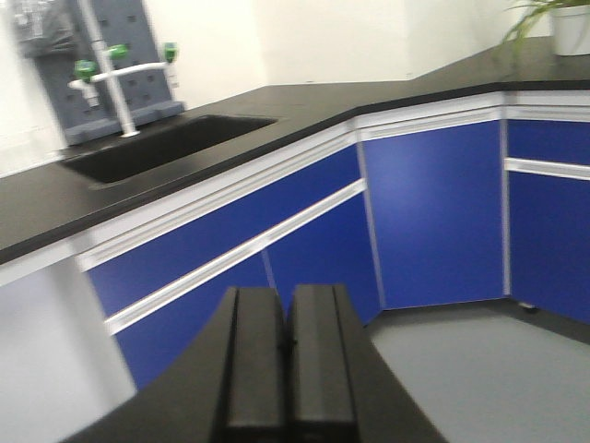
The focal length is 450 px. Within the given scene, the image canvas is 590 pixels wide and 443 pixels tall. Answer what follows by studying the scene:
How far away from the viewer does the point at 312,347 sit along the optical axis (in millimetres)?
91

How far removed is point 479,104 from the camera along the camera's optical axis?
3.992 feet

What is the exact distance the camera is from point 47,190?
1018mm

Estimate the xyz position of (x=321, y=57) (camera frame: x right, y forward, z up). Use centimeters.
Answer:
(12.6, 164.4, 52.1)

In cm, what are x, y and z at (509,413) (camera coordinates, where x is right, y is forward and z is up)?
(56.3, 115.9, -53.5)

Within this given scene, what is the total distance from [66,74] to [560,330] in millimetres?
1678

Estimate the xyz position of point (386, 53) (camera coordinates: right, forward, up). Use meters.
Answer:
(0.317, 1.440, 0.467)

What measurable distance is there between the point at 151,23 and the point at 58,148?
0.532 metres

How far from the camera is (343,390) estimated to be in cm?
7.8

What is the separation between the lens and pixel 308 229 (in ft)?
3.992

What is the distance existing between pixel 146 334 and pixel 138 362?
0.060 meters

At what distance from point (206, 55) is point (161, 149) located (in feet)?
1.621

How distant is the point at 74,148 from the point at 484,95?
3.878 ft

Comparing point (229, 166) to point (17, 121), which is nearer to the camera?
point (229, 166)

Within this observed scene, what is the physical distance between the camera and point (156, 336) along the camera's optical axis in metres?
0.970

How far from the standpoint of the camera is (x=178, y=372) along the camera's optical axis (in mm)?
82

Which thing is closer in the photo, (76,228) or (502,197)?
(76,228)

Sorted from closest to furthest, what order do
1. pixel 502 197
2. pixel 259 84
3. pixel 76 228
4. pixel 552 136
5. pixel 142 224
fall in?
pixel 76 228 < pixel 142 224 < pixel 552 136 < pixel 502 197 < pixel 259 84

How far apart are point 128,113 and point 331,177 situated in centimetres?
75.0

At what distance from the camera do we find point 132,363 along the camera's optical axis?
3.104 ft

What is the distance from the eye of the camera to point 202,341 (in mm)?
93

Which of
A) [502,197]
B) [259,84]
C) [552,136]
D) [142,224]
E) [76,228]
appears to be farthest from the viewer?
[259,84]
